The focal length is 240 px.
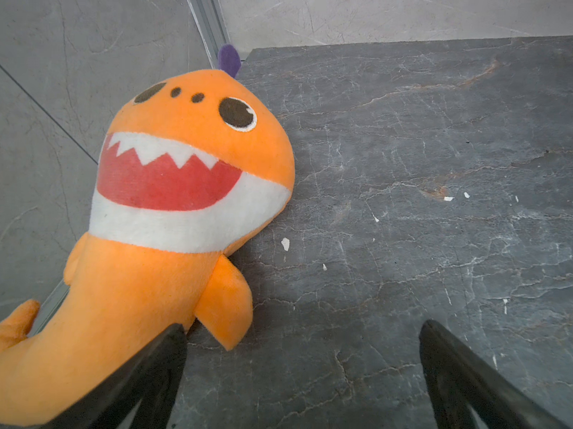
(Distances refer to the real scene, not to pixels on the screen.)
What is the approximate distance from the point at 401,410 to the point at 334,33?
438 millimetres

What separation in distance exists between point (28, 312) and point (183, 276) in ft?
0.363

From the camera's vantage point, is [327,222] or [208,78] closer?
[208,78]

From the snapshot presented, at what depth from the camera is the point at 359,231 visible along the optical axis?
17.7 centimetres

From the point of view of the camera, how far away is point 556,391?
0.363 ft

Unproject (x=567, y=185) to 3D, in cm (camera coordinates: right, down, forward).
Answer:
(21.1, -2.0, 16.4)

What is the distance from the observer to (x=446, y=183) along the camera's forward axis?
0.185 metres

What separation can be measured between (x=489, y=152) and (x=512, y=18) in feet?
0.828

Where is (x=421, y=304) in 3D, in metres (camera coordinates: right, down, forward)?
(0.082, 0.051, 0.143)

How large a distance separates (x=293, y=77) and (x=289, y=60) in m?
0.049

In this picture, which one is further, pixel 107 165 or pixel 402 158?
pixel 402 158

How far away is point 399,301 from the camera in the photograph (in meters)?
0.146

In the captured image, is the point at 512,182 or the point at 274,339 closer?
the point at 274,339

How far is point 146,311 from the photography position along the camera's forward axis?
0.121m

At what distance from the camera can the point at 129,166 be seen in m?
0.123

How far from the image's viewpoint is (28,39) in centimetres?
21.4

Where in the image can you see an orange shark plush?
(183, 185)

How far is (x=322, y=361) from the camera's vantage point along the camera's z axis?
13.8 centimetres
